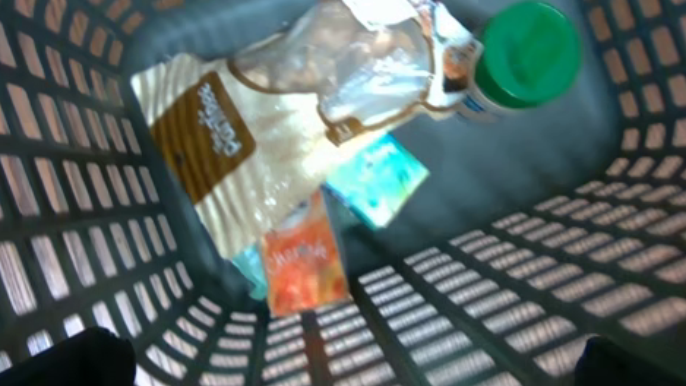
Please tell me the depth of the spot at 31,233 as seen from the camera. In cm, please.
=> Close to 19.0 centimeters.
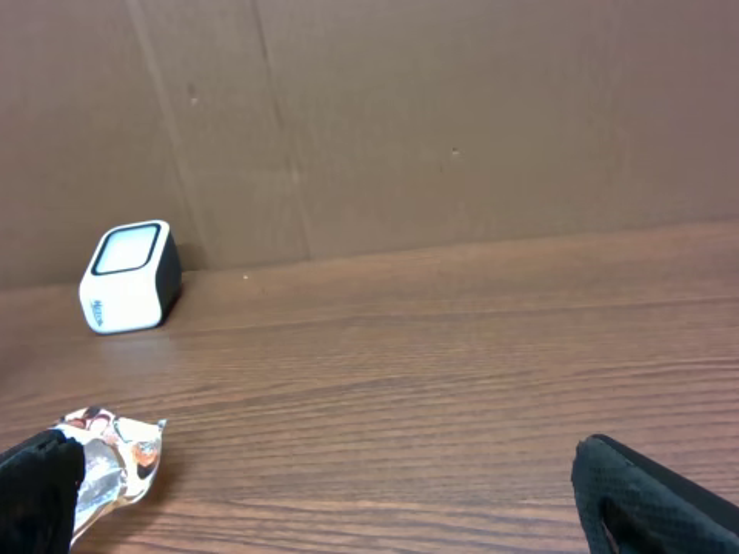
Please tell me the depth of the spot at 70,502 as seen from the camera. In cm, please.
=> Close to 9.0 centimeters.
